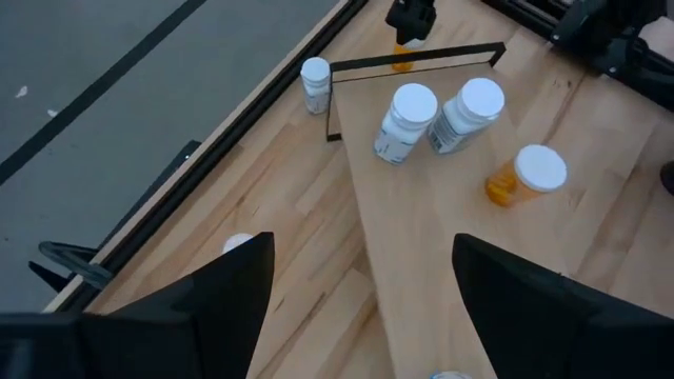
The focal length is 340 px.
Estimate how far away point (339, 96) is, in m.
0.39
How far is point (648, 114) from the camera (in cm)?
57.4
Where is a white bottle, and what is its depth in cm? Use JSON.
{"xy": [411, 115], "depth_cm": 29.3}
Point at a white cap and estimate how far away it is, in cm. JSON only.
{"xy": [539, 162], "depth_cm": 30.1}
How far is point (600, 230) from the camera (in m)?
0.51
